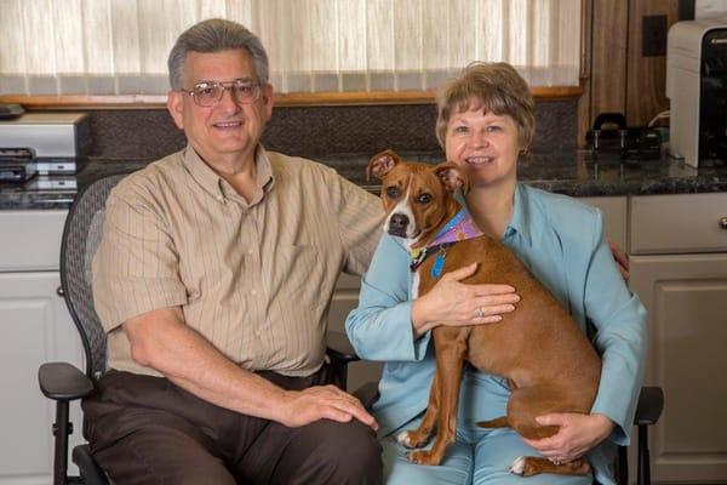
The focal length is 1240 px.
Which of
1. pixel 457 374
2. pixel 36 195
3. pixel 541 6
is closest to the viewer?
pixel 457 374

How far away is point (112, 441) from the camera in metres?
2.31

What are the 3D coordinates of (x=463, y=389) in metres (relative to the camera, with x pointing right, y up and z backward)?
(0.19, -0.27, -2.31)

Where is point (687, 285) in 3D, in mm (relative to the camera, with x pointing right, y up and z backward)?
(843, -112, -3215)

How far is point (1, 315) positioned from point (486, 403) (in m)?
1.39

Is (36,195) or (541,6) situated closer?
(36,195)

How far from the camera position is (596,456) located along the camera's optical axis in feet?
7.27

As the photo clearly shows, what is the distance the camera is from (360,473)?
2.14 meters

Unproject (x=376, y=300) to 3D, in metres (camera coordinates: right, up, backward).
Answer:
(0.02, -0.11, -2.32)

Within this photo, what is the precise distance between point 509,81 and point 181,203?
674mm

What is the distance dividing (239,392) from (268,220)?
1.24 ft

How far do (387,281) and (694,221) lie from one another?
1.18 metres

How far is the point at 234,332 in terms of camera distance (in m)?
2.37

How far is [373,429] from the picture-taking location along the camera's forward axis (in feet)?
7.30

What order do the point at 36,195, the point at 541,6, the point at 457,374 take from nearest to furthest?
the point at 457,374, the point at 36,195, the point at 541,6

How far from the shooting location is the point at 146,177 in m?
2.42

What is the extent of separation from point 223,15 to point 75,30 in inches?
16.6

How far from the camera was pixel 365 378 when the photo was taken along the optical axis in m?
3.34

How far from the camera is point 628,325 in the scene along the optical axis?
7.39 ft

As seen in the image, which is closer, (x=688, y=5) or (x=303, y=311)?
(x=303, y=311)

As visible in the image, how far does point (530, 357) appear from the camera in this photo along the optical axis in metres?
2.19

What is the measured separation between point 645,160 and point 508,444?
4.76 feet

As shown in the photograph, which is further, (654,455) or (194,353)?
(654,455)
